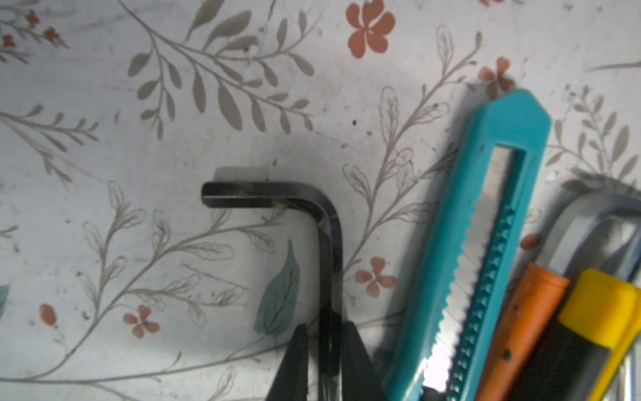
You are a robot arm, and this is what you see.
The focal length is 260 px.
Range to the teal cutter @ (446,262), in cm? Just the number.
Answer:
8.5
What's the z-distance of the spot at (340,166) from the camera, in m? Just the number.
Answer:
0.089
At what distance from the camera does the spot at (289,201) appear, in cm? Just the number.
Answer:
8.8
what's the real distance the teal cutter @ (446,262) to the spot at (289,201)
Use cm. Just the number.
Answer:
5.5
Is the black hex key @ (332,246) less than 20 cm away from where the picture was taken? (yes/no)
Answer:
yes
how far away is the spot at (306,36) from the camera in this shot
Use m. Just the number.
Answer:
0.081
